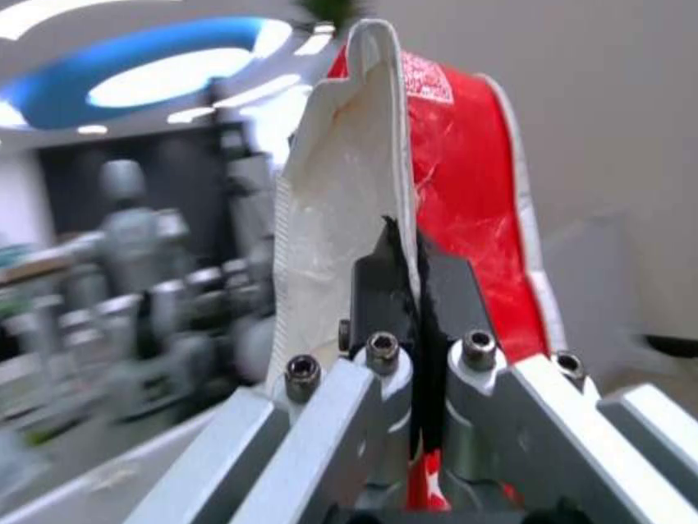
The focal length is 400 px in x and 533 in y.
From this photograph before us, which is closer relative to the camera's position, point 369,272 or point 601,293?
point 369,272

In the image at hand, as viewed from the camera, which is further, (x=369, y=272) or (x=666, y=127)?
(x=666, y=127)

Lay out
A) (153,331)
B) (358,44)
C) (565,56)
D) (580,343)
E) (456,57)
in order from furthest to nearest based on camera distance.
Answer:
(153,331) → (456,57) → (565,56) → (580,343) → (358,44)

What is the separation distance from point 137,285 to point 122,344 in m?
0.311

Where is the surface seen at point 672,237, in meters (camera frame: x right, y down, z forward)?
(1.068, -0.059, 1.255)

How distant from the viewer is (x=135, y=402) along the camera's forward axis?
2196mm

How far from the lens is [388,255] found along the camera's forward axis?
4.72 inches

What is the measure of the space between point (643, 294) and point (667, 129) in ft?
1.430

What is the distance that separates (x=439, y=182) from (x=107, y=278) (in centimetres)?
262.3

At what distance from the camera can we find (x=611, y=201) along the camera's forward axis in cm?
139.2

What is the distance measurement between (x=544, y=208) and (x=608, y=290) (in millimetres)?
415

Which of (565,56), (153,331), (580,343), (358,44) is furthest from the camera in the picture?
(153,331)

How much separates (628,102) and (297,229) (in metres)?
1.515

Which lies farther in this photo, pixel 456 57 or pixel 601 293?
pixel 456 57

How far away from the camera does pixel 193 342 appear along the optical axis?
2.321 metres

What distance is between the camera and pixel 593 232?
4.052ft

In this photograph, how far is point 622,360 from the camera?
129.5 cm

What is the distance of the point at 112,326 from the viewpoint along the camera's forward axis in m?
2.316

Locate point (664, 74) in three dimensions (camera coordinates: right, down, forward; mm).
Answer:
(985, -439, 1179)

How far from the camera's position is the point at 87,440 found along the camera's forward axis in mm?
2126

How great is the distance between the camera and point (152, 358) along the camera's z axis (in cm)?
227.2

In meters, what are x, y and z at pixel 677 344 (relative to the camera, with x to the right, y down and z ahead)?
(1.118, 0.211, 1.298)

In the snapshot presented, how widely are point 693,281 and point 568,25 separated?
30.60 inches
